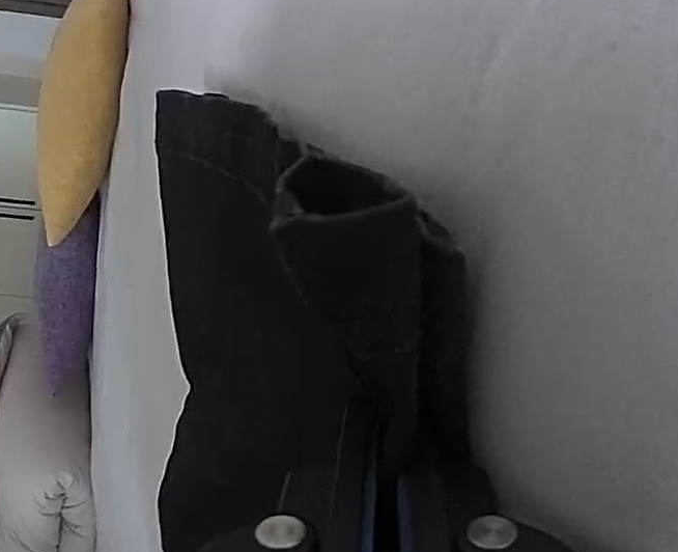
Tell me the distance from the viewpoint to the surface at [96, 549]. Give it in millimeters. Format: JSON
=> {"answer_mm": 1287}
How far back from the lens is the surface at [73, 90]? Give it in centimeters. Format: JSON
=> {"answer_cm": 95.0}
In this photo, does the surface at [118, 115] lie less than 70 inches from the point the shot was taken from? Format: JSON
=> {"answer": true}
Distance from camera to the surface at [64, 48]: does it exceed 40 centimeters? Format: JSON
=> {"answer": true}
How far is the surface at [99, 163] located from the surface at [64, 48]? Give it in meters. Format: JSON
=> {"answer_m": 0.208}
